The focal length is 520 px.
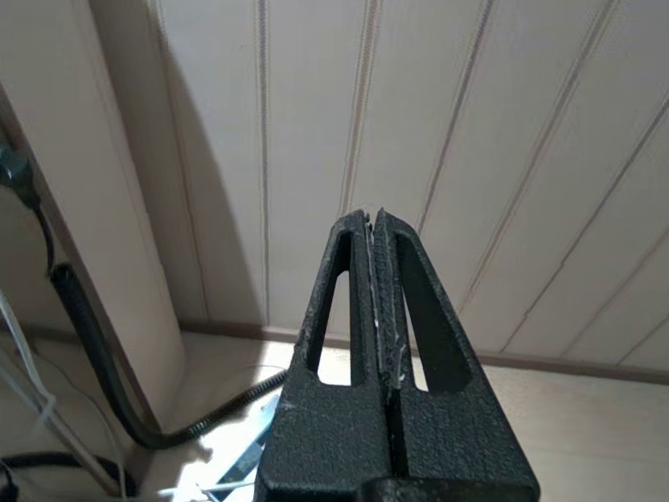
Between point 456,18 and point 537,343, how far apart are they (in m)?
0.708

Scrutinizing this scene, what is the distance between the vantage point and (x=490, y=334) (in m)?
1.035

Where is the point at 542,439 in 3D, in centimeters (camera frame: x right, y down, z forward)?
(40.4, 36.9, 101.3)

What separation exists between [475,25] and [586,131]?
206 mm

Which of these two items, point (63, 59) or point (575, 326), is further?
point (575, 326)

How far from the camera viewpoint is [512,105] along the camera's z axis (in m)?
0.628

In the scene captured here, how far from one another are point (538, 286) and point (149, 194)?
2.208ft

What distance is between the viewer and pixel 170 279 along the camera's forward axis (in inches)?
39.58

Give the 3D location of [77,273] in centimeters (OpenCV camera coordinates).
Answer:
(-30.1, 2.6, 59.2)

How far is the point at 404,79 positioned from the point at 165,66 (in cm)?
30.0

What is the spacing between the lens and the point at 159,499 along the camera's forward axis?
2.915 ft

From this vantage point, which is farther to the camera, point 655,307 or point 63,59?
point 655,307

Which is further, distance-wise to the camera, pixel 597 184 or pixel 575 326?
pixel 575 326

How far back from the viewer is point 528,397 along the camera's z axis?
1.064 meters

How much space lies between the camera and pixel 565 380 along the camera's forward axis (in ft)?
3.589

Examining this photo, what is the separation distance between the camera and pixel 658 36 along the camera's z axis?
54.1 cm

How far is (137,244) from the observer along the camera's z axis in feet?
2.492

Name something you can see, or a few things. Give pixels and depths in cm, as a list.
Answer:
- panelled wall (531, 158): 68.4 cm
